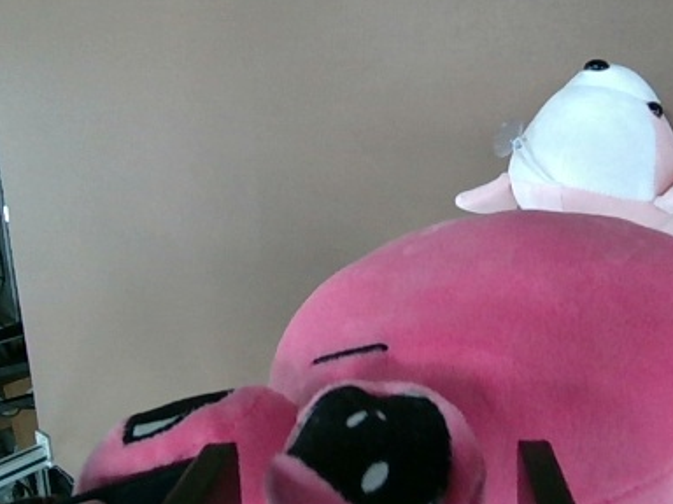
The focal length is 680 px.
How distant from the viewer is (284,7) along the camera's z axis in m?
0.741

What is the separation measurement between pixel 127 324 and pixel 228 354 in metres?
0.270

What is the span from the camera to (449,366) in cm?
18.1

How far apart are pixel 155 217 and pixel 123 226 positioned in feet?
0.307

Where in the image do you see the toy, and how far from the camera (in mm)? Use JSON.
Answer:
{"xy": [559, 340], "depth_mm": 177}

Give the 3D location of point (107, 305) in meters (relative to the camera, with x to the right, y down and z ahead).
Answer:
(-0.376, 0.087, 1.185)

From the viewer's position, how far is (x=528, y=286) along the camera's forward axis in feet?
0.621

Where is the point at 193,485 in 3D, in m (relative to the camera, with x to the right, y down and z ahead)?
(-0.028, 0.046, 0.141)

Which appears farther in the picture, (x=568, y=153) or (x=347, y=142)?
(x=347, y=142)

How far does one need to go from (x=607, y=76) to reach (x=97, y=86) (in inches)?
34.01

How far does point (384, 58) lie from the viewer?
660mm

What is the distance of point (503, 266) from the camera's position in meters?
0.197

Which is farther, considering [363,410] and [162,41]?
[162,41]

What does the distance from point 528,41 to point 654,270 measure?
1.347ft

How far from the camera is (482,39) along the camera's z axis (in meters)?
0.578

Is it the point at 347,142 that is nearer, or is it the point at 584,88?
the point at 584,88

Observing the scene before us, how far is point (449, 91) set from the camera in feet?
2.019

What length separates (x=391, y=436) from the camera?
153mm
